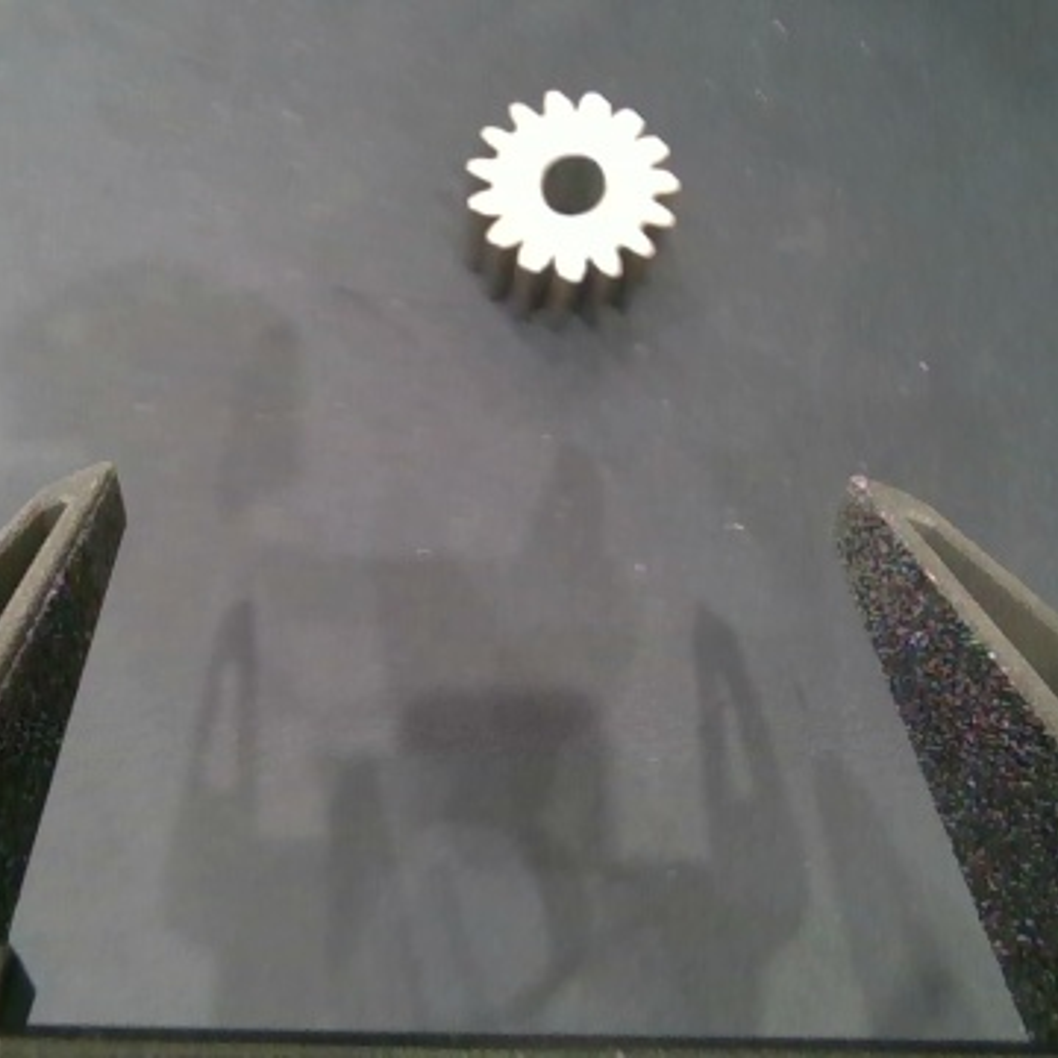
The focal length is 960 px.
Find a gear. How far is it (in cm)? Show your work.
Position in the image: (565, 207)
Edge pixels: (471, 207), (674, 192)
Apparent size = sqrt((674 - 471)**2 + (207 - 192)**2) = 204 px
Real size ~ 4.2 cm
Distance from the camera = focal length * real size / apparent size = 960 * 4.2 / 204 = 19.8 cm
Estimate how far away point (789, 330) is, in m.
0.220
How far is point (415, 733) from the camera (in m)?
0.204
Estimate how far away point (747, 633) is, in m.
0.207
